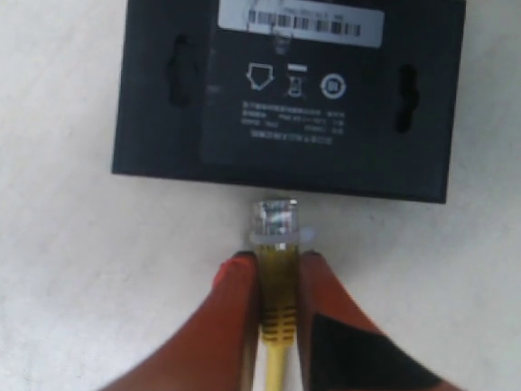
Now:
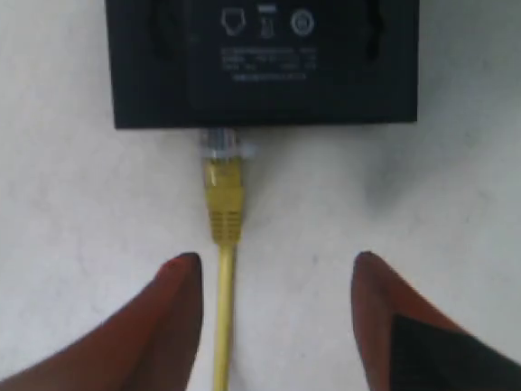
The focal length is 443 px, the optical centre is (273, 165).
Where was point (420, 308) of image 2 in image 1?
on the gripper
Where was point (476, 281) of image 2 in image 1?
out of view
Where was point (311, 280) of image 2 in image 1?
out of view
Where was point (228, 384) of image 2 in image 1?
out of view
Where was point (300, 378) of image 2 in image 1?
out of view
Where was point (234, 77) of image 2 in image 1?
moved
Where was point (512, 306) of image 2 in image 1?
out of view
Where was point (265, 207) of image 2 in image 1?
hidden
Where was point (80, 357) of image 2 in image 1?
on the gripper
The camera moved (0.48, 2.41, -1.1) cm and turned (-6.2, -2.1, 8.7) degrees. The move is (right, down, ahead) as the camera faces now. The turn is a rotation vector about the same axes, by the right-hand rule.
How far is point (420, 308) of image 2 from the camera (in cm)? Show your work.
Same point in image 1: it moves with the camera, so can't triangulate
Depth ≈ 8.8 cm
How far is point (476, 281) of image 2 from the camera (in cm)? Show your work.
Same point in image 1: out of view, so can't triangulate
Depth ≈ 15.3 cm
